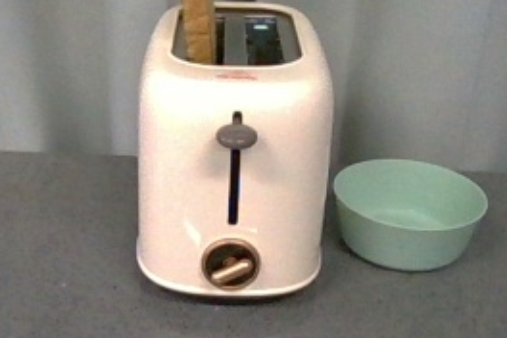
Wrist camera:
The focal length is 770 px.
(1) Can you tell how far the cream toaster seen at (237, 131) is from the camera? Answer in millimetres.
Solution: 457 millimetres.
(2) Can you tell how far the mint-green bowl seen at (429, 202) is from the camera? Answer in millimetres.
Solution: 656 millimetres.
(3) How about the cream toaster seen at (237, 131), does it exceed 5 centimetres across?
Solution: Yes.
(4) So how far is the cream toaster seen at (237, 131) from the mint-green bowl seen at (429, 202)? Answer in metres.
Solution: 0.267 metres.
